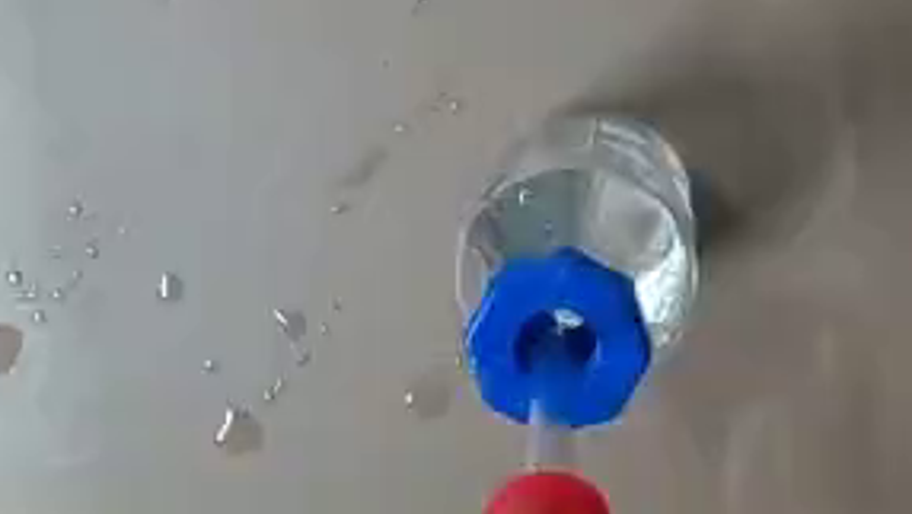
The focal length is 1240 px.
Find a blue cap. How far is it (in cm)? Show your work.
Pixel: (556, 330)
Edges: (467, 338), (645, 338)
Size in the image = 645 − 467 = 178 px
True size ≈ 3.5 cm
Distance from the camera = focal length × true size / size in the image = 1240 × 3.5 / 178 = 24.4 cm
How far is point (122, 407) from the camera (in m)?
0.361
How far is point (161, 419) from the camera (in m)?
0.362
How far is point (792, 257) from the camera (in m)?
0.345
